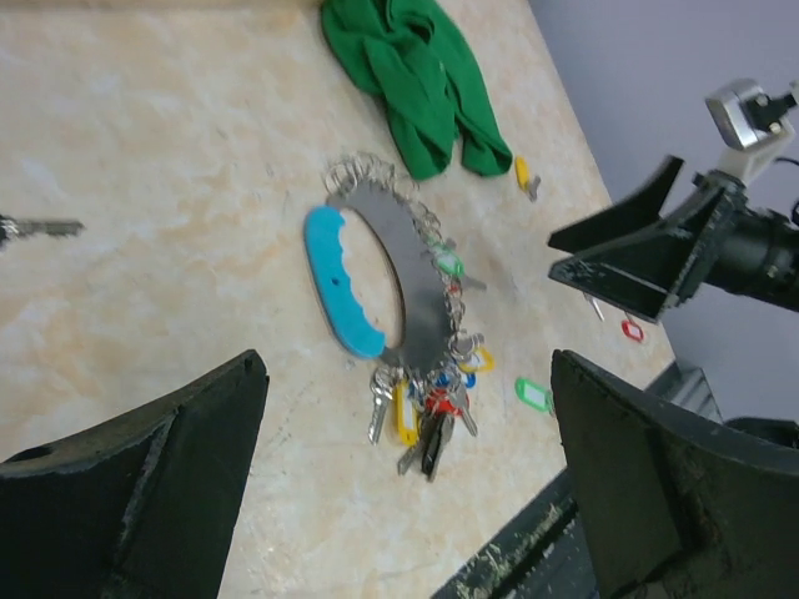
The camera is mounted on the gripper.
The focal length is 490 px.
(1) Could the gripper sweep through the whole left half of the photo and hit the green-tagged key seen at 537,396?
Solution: no
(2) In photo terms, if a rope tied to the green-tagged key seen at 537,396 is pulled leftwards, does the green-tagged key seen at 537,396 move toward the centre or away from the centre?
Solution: toward the centre
